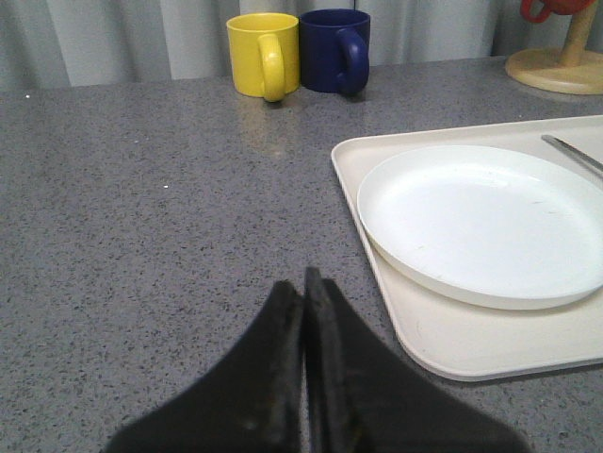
* **measured depth of point (x=554, y=226):** 34.5 cm.
* **depth diff point (x=234, y=138) - point (x=483, y=225):** 13.9 cm.
* **point (x=554, y=226) to point (x=522, y=402) dist:** 15.7 cm.
* **point (x=308, y=78) distance from lens:** 58.8 cm.
* **camera proximity point (x=323, y=357) vs point (x=522, y=402):** Point (x=323, y=357).
